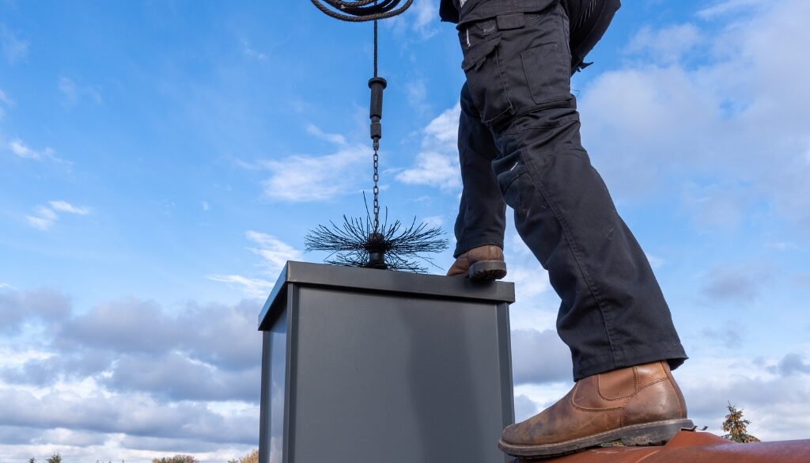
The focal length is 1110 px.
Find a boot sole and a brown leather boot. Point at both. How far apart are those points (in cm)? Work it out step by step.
Boot sole: pixel (594, 440), depth ~ 168.2 cm
Brown leather boot: pixel (605, 415), depth ~ 167.8 cm
Offset across the image ~ 4.3 cm
Depth offset = 168.2 - 167.8 = 0.4 cm
Distance = sqrt(offset across the image**2 + depth offset**2) = sqrt(4.3**2 + 0.4**2) = 4.3 cm
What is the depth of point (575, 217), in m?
1.736
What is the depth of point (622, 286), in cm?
169.5
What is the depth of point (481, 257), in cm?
233.7
